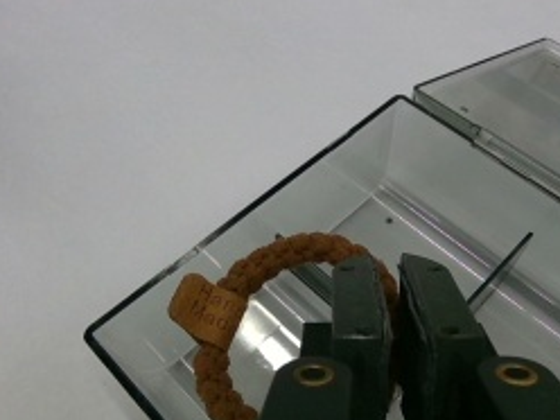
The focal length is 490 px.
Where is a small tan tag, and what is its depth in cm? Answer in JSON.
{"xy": [206, 310], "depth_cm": 9.5}
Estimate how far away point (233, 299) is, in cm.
9.7
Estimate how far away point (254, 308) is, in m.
0.170
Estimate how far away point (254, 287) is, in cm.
10.4
